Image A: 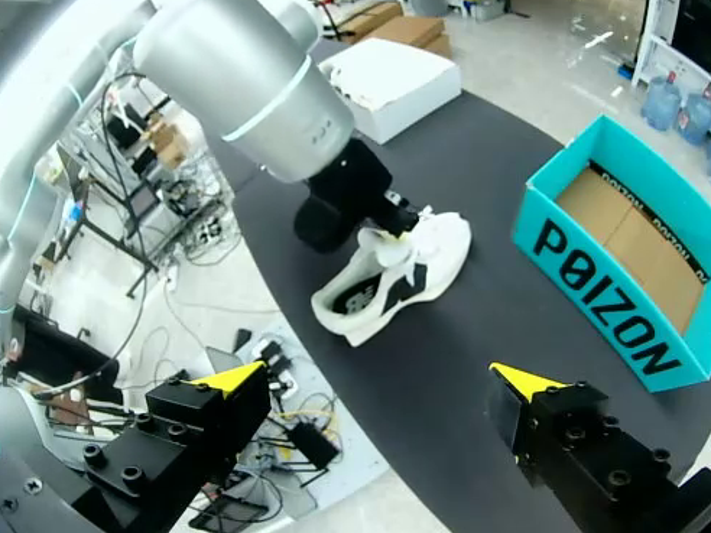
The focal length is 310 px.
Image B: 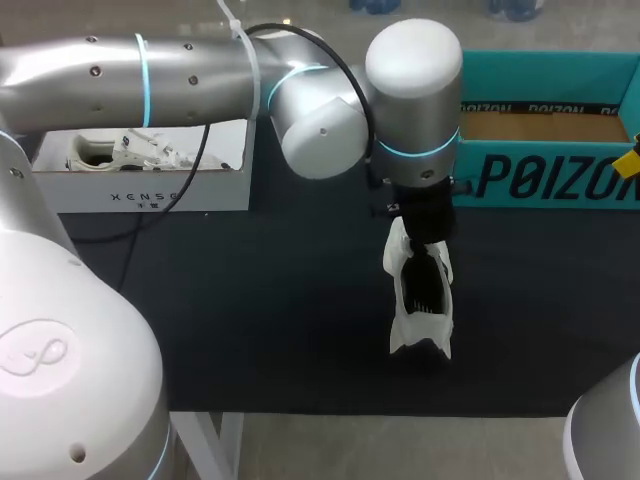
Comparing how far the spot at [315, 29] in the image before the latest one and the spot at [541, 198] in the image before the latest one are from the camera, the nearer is the spot at [315, 29] in the image before the latest one.
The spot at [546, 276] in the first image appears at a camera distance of 0.45 m.
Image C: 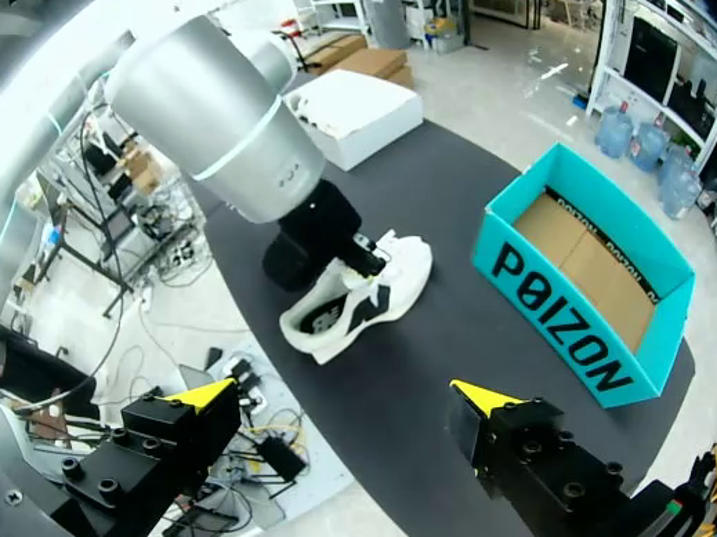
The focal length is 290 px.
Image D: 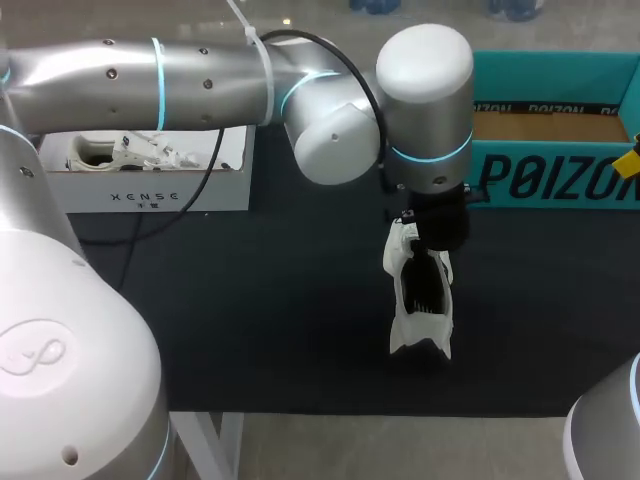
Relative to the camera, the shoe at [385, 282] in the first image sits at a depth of 0.43 m.
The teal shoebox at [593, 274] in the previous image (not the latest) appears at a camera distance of 0.46 m.
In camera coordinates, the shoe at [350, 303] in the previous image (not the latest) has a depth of 0.43 m.
